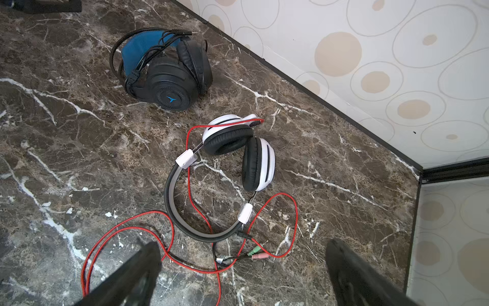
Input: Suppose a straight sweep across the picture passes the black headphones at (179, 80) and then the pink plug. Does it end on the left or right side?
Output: right
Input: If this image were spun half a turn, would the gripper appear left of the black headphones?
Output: yes
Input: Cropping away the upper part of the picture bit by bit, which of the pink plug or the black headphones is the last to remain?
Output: the pink plug
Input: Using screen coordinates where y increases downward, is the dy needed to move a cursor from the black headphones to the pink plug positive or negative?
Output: positive
